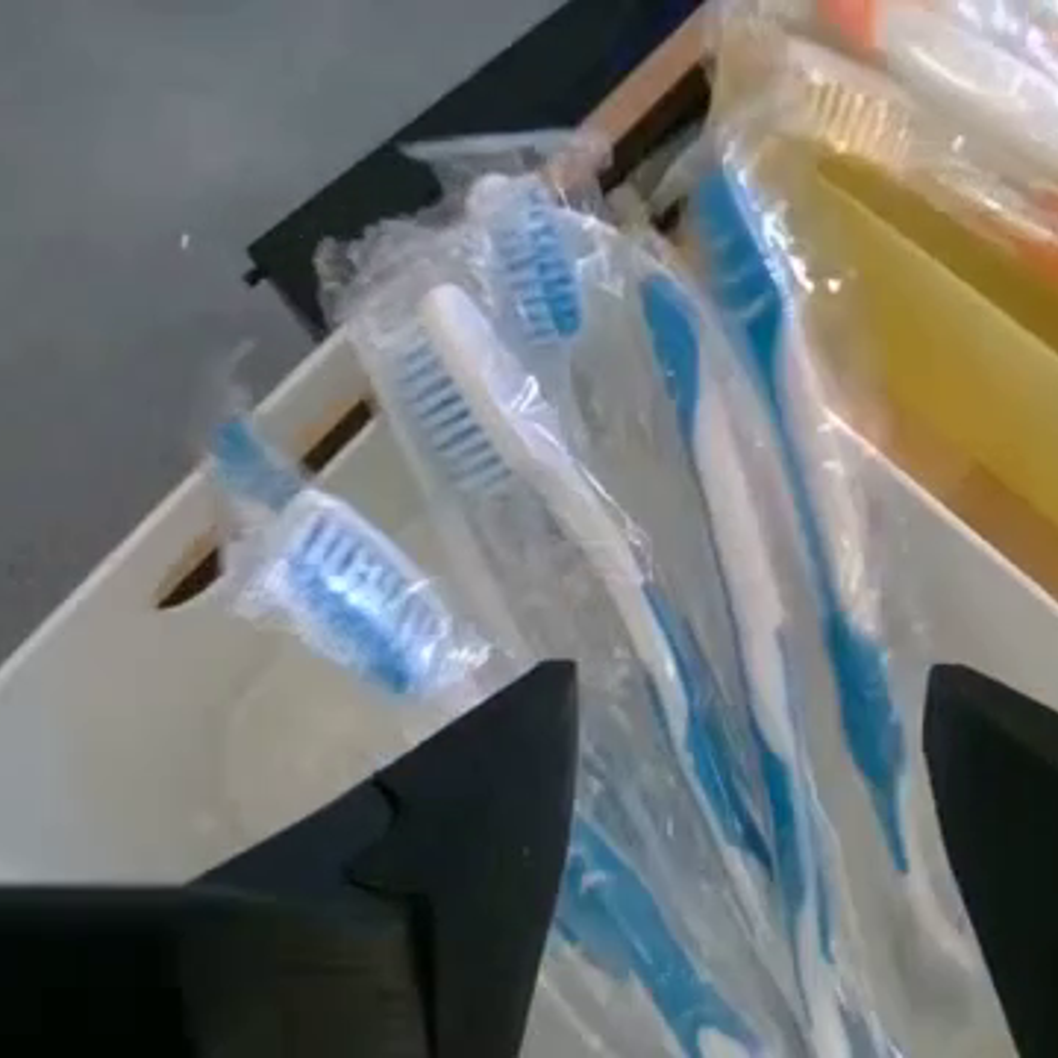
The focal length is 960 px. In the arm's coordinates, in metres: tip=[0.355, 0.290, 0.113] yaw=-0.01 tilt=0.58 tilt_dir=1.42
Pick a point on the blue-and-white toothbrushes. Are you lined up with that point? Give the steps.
Blue-and-white toothbrushes: pixel (736, 542)
Where the gripper would land: (702, 718)
Offset right in the image ≈ 0.005 m
Offset up in the image ≈ 0.027 m
Image right, in the arm's axes = (cos(yaw), sin(yaw)) = (cos(-0.01), sin(-0.01)) = (1.000, -0.010)
Image up, in the arm's axes = (-sin(yaw), cos(yaw)) = (0.010, 1.000)
Move = offset right × image right + offset up × image up = 0.005 × (1.000, -0.010) + 0.027 × (0.010, 1.000) = (0.005, 0.027) m
Target = tip + move = (0.355, 0.290) + (0.005, 0.027) = (0.360, 0.317) m
Length of the move = √(0.005² + 0.027²) = 0.027 m
Lined up (within 0.02 m)? 0.027 ≥ 0.02, so no
